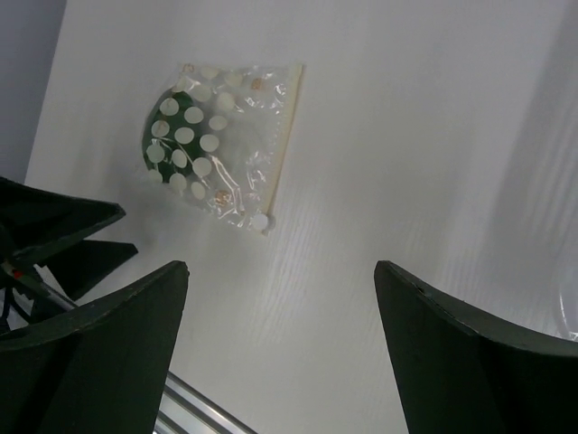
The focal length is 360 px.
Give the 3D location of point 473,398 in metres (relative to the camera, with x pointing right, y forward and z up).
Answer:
(0.039, 0.073, -0.037)

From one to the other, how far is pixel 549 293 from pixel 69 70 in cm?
65.5

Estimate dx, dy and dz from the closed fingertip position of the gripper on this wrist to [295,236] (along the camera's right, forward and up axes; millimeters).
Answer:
(10, 176, 5)

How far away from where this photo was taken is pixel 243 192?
0.36m

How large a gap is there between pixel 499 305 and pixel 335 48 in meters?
0.25

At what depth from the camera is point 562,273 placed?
228 millimetres

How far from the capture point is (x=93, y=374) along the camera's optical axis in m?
0.08

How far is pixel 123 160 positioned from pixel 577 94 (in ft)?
1.52

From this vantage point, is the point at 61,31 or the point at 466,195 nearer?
the point at 466,195

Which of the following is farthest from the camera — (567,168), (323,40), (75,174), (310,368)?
(75,174)

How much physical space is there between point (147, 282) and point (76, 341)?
4.3 centimetres

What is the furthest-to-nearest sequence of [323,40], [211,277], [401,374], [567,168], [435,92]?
[211,277] > [323,40] > [435,92] > [567,168] > [401,374]

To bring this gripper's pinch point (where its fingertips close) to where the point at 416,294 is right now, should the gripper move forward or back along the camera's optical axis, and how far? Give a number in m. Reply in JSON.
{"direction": "back", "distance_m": 0.044}

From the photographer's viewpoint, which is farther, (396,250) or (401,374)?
(396,250)

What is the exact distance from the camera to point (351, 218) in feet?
0.98

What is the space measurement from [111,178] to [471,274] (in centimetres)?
43.2

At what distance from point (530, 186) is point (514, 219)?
2.4 cm

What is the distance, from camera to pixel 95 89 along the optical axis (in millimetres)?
500

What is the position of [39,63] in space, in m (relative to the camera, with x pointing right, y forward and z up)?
(-0.430, 0.603, 0.269)

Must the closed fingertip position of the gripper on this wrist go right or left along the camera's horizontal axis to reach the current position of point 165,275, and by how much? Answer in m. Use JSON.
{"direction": "left", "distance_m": 0.039}

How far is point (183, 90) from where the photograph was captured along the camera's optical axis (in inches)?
14.27

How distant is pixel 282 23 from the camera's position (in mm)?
353

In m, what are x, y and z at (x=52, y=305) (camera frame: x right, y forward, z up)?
(-0.327, 0.485, -0.118)

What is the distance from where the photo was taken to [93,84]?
0.50m

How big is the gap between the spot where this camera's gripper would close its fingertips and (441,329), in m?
0.07

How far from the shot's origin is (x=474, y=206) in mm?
256
